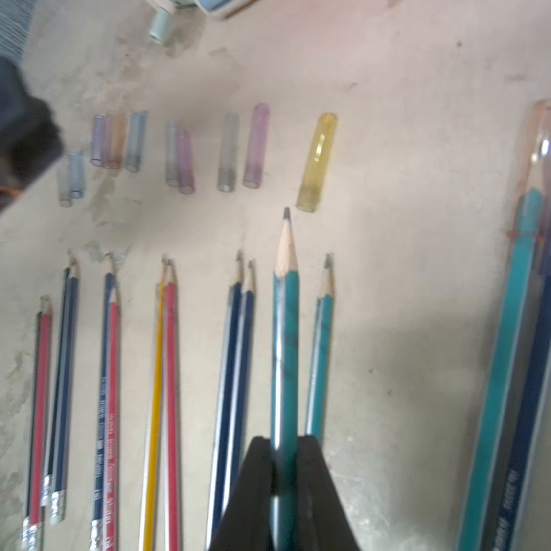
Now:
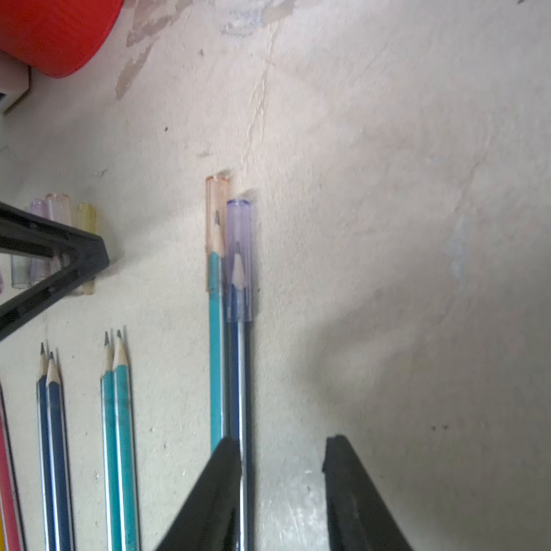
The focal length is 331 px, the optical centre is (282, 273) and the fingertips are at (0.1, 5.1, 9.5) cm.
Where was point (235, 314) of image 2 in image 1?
out of view
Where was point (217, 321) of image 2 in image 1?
[521, 272]
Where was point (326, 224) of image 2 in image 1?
out of view
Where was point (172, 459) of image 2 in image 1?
[397, 411]
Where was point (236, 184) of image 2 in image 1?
out of view
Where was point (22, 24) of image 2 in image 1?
out of view
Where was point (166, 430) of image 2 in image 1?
[394, 377]
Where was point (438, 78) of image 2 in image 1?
out of view
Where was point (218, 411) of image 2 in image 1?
[502, 376]
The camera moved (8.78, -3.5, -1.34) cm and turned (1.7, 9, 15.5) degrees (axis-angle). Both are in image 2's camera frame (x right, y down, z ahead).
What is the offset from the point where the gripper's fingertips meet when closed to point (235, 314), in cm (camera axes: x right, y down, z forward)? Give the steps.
In image 1: out of view, so can't triangulate
Depth by eye ≈ 13.6 cm
Right of the camera = (x - centre x) × depth / focal length = (235 - 282) × 13.6 / 331 = -1.9 cm
Down from the camera = (y - centre y) × depth / focal length = (314 - 273) × 13.6 / 331 = 1.7 cm
Offset = (right, down, depth) - fingertips = (-1.9, 1.7, 13.6) - (0.1, 5.1, 9.5) = (-2.0, -3.4, 4.1) cm
Would closing now pinch that exact spot? no
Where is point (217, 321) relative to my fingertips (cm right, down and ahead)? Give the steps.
In image 1: (521, 272)
Lens distortion: small
Without the rotation = (521, 272) rotated by (-1.7, -9, -15.5) degrees = (443, 230)
Shift in x = 443 - 217 = 226 px
Pixels from centre = 443 - 282 = 161 px
Depth = (focal length × move right - pixels from centre × move ahead) / shift = (331 × 8.78 - 161 × (-1.34)) / 226 = (2906.18 - (-215.74)) / 226 = 3121.92 / 226 = 13.8 cm
Right of the camera = (x - centre x) × depth / focal length = (217 - 282) × 13.8 / 331 = -2.7 cm
Down from the camera = (y - centre y) × depth / focal length = (321 - 273) × 13.8 / 331 = 2.0 cm
Offset = (right, down, depth) - fingertips = (-2.7, 2.0, 13.8) - (0.1, 5.1, 9.5) = (-2.8, -3.1, 4.3) cm
Would closing now pinch that exact spot? no
